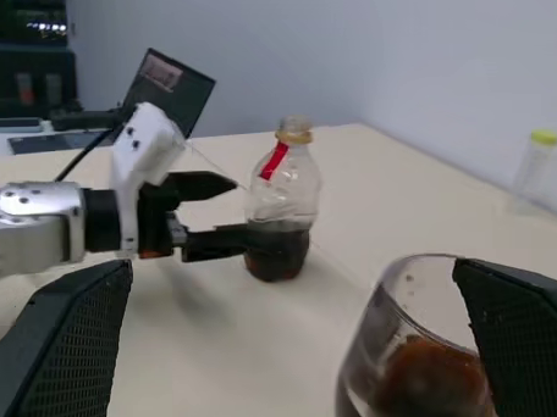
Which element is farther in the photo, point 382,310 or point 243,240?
point 243,240

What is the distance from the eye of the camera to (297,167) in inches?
16.83

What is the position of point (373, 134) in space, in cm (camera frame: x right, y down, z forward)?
(17.0, -13.5, 90.5)

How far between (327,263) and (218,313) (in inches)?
5.60

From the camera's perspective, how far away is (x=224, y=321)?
0.392m

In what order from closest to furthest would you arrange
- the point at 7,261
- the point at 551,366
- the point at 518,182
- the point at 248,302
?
the point at 551,366 → the point at 7,261 → the point at 248,302 → the point at 518,182

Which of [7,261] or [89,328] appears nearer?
[89,328]

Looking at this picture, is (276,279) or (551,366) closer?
(551,366)

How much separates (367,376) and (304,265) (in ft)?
1.011

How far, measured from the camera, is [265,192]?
424mm

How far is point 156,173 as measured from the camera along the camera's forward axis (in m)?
0.343

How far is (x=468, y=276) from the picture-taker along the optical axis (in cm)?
10.2

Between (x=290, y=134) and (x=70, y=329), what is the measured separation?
36.9 centimetres

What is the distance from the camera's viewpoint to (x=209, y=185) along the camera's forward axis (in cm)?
40.8

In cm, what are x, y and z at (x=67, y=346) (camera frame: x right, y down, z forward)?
(-3.0, 2.0, 6.6)

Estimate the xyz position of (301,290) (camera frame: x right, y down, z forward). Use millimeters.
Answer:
(20, 76, 448)

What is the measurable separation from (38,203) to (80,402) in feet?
0.919

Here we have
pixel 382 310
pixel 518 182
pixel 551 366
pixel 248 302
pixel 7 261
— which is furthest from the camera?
pixel 518 182

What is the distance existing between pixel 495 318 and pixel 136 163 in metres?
0.284

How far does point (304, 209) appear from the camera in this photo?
0.436 m

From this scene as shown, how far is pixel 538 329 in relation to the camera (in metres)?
0.078

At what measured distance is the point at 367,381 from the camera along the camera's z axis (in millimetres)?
178

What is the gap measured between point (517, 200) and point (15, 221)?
0.664 metres
